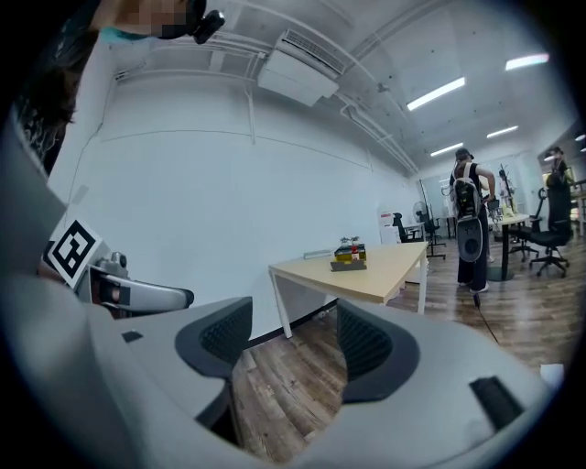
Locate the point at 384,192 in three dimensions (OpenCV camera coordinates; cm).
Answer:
(224.6, -96.3, 299.0)

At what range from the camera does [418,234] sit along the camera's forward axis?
2.763m

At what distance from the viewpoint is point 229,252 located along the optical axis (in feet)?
3.656

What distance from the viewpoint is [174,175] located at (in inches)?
36.52

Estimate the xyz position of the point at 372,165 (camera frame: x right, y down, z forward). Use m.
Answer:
(1.900, -1.600, 2.872)

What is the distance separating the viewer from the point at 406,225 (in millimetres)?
3708

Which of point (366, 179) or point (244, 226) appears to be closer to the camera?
point (244, 226)

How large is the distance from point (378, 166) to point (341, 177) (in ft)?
6.416

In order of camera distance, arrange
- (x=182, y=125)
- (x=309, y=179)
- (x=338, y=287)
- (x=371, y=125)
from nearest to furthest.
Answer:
(x=338, y=287), (x=182, y=125), (x=309, y=179), (x=371, y=125)

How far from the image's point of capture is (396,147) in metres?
2.817

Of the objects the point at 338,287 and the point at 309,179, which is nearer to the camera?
the point at 338,287

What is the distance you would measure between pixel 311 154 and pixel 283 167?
59.0cm

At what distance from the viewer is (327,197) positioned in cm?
183.3

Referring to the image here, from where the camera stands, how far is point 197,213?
3.321 feet

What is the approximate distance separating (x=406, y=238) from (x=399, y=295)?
1838mm

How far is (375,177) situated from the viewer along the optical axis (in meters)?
2.865

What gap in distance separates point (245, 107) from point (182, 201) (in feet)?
4.656
